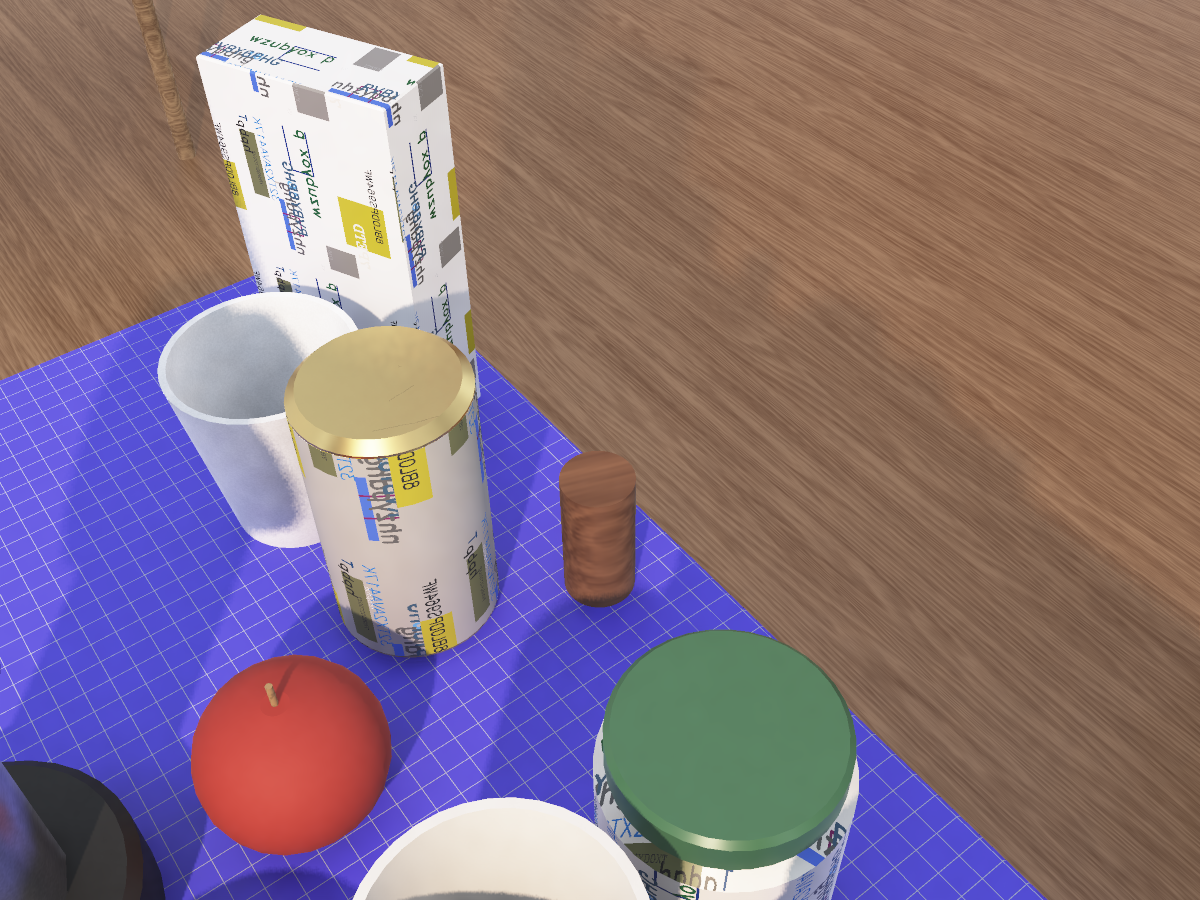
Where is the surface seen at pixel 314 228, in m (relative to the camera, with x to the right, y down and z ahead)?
(-0.118, -0.092, 0.514)

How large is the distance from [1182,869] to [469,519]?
3.079ft

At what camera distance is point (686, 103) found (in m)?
2.042

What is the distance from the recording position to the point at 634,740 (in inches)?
13.89

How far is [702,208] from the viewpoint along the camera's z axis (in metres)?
1.834

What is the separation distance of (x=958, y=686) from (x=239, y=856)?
953 mm

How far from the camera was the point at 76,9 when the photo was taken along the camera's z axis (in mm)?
2306

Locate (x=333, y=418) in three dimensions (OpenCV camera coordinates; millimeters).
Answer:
(-89, -11, 415)

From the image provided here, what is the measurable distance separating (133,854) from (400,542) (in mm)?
132

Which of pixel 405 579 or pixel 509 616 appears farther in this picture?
pixel 509 616

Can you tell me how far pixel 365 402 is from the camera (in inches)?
16.54

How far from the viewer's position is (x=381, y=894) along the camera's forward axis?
319mm

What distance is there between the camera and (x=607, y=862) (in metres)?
0.322

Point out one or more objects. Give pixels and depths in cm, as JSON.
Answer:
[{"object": "jar", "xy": [727, 770], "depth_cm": 34.6}, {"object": "box", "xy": [343, 174], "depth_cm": 48.3}]

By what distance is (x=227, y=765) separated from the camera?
1.312 feet

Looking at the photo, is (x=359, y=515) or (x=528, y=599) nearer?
(x=359, y=515)

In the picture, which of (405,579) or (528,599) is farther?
(528,599)

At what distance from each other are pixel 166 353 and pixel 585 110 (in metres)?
1.629
